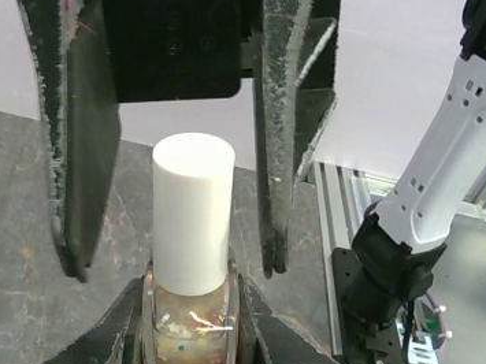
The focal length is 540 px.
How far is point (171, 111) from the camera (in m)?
0.834
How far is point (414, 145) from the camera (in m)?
0.859
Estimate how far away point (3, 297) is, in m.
0.574
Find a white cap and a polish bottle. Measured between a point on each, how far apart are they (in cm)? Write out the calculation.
White cap: at (193, 177), depth ≈ 9.4 cm
Polish bottle: at (189, 286), depth ≈ 10.9 cm
Offset in the image plane ≈ 2.1 cm
Depth offset = 10.9 − 9.4 = 1.5 cm
Distance = √(offset in the image plane² + depth offset²) = √(2.1² + 1.5²) = 2.6 cm
